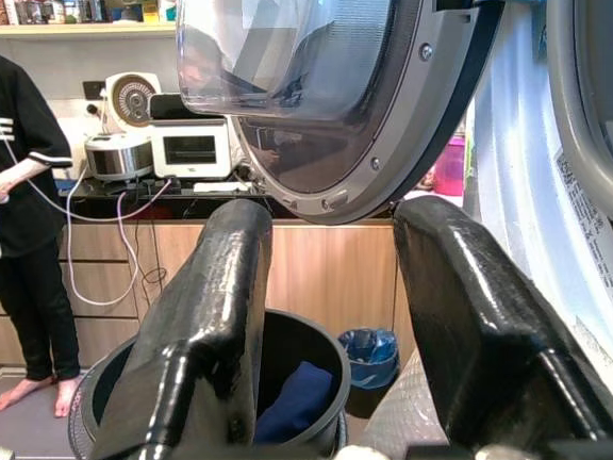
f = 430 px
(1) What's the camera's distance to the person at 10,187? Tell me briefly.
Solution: 112.9 cm or so.
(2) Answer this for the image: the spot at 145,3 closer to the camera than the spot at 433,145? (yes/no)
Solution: No
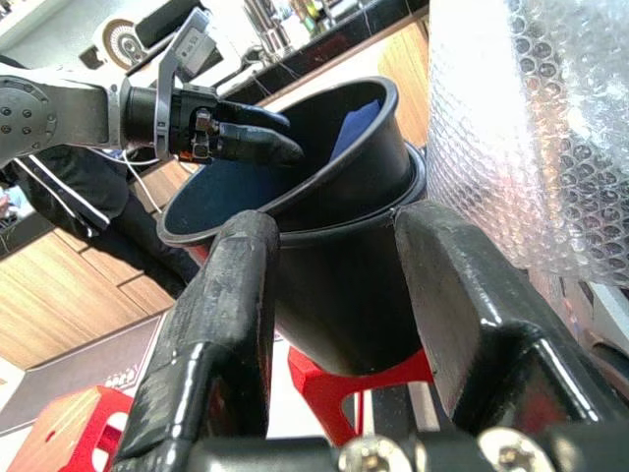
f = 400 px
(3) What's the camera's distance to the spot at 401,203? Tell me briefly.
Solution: 33.5 cm or so.
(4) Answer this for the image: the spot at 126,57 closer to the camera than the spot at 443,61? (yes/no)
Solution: No
